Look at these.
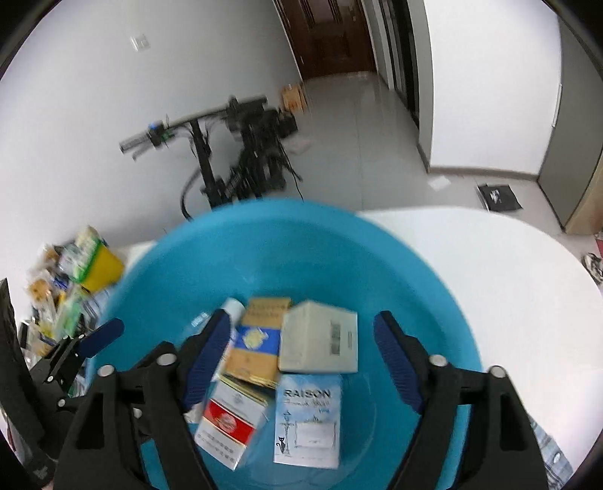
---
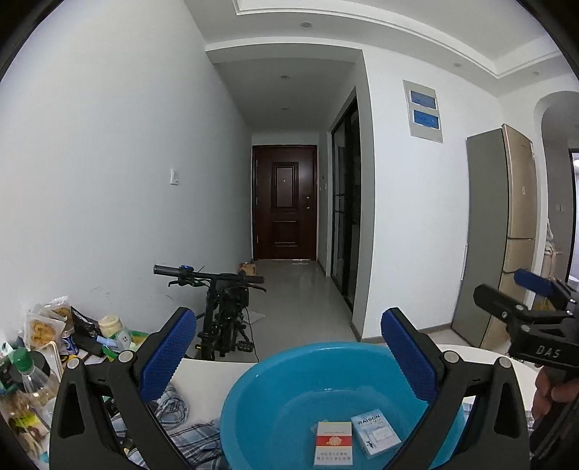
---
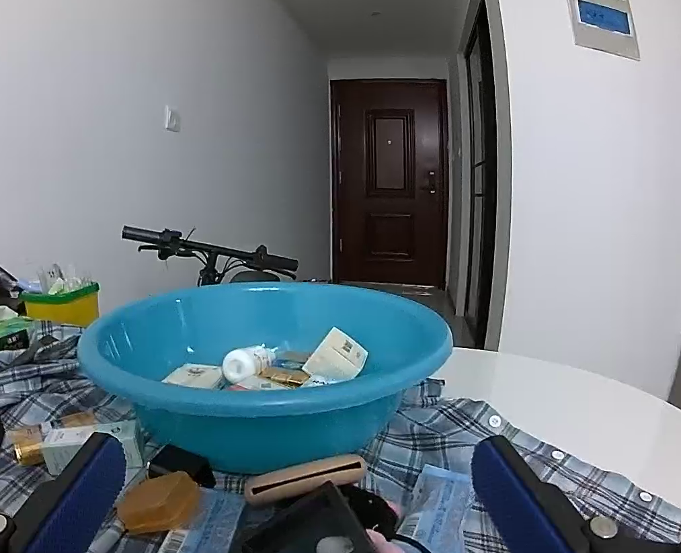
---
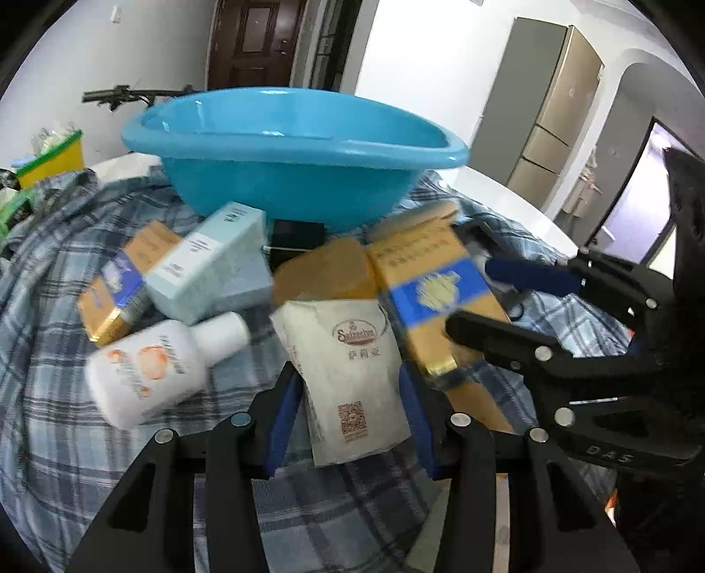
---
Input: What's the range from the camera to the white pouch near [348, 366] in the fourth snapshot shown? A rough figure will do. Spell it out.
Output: Twelve centimetres.
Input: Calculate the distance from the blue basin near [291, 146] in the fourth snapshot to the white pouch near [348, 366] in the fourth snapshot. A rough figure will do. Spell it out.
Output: Eleven centimetres.
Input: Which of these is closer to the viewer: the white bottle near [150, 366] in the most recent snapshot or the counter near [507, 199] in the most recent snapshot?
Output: The white bottle.
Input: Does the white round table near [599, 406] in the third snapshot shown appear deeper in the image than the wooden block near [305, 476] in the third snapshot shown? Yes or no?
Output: Yes.
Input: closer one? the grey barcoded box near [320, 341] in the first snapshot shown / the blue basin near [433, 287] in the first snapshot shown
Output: The blue basin.
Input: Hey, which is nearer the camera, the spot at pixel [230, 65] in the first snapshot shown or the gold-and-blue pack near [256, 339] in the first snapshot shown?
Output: The gold-and-blue pack near [256, 339] in the first snapshot shown.
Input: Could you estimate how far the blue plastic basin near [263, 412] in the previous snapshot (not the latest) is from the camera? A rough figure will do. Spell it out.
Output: Twenty-two centimetres.
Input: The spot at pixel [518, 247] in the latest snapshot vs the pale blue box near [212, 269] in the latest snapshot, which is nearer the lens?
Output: The pale blue box near [212, 269] in the latest snapshot.
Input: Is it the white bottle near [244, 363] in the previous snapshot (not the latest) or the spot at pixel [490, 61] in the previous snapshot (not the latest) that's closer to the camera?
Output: The white bottle near [244, 363] in the previous snapshot (not the latest).
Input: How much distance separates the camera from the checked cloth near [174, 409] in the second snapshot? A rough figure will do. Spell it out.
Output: Twenty-eight centimetres.
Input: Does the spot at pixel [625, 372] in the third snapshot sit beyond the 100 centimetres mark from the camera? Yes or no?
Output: Yes.
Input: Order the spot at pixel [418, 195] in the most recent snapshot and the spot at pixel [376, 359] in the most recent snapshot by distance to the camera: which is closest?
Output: The spot at pixel [376, 359] in the most recent snapshot.
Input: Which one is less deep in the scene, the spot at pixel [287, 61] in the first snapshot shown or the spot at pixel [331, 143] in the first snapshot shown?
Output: The spot at pixel [331, 143] in the first snapshot shown.
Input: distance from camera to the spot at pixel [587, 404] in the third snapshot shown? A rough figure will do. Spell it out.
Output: Forty-two centimetres.
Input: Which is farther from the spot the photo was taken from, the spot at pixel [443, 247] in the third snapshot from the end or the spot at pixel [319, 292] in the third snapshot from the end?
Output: The spot at pixel [319, 292] in the third snapshot from the end.
